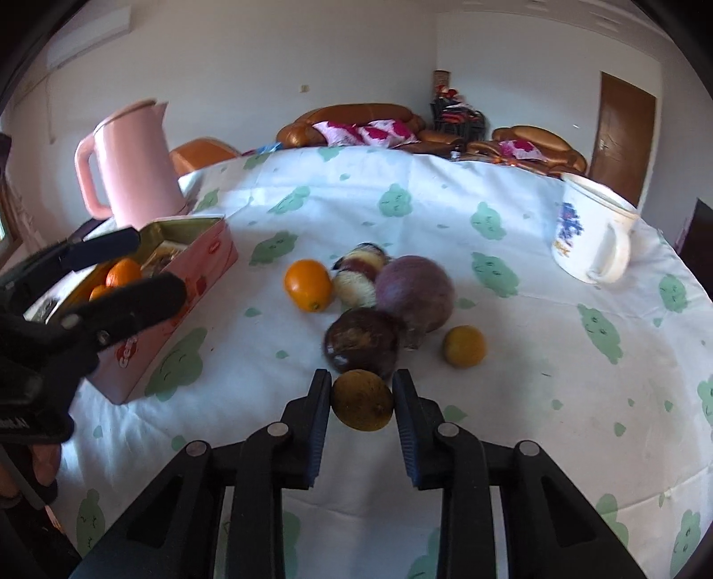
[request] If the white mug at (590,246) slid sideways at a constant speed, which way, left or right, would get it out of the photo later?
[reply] left
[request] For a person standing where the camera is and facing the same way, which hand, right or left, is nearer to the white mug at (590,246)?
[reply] right
